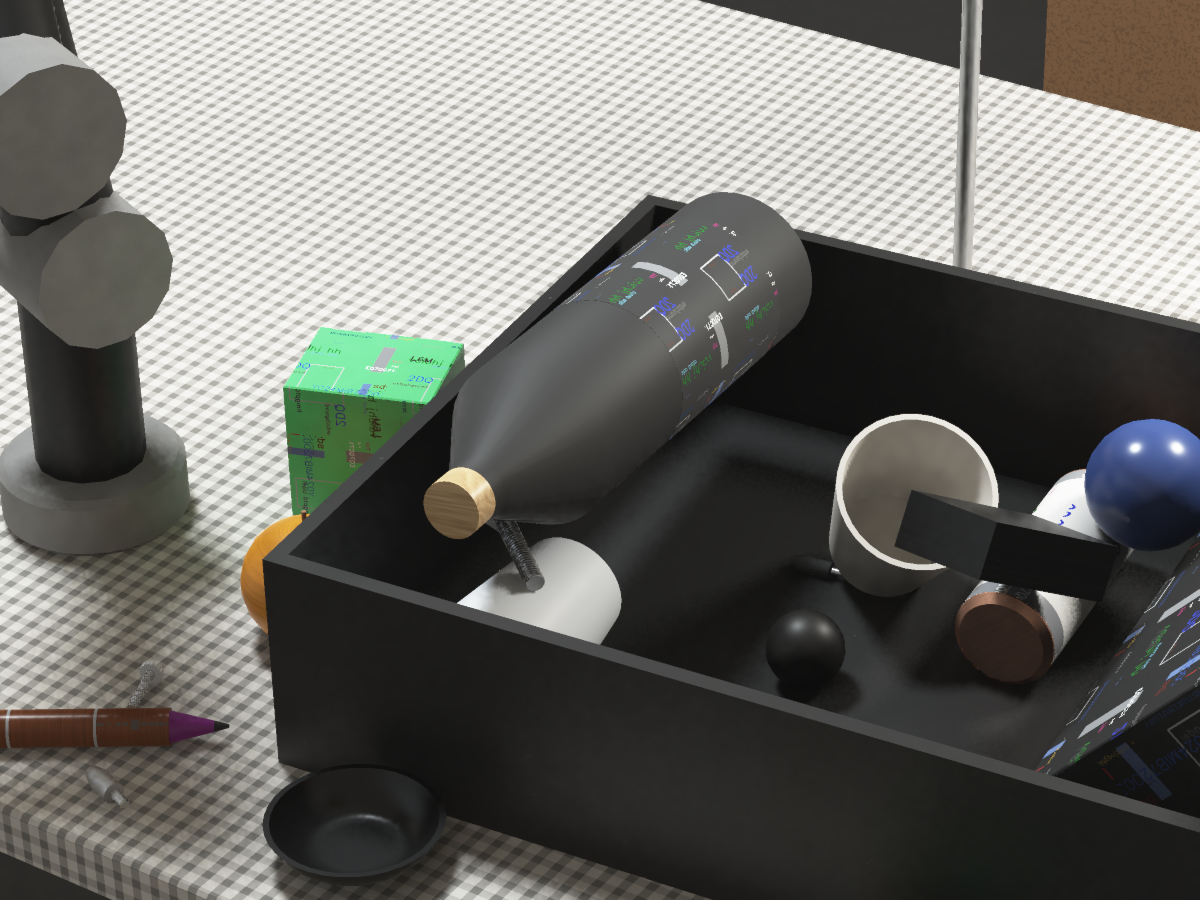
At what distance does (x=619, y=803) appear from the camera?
1.74 m

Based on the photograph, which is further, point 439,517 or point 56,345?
point 56,345

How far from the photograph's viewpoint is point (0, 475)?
6.555ft

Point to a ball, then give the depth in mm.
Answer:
(1146, 485), 1857 mm

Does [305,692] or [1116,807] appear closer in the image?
[1116,807]

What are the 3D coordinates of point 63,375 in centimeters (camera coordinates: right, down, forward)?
(-27.9, -3.9, 194.9)

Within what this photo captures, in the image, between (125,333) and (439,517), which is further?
(125,333)

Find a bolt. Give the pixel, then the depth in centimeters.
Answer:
(519, 553), 183.0 centimeters

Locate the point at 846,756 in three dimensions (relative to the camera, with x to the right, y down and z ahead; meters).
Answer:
(0.109, 0.135, 1.654)

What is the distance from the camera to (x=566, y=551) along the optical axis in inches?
73.00

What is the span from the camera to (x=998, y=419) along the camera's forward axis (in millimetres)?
2016

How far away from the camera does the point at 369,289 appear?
7.293ft

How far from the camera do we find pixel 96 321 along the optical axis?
1920 mm

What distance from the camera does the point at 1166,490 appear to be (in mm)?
1856

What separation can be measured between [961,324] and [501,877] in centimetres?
43.3

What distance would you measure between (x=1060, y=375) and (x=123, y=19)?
32.83 inches

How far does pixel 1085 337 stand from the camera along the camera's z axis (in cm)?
196.3

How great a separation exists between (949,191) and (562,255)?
24.9 centimetres

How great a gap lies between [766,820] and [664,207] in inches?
18.44
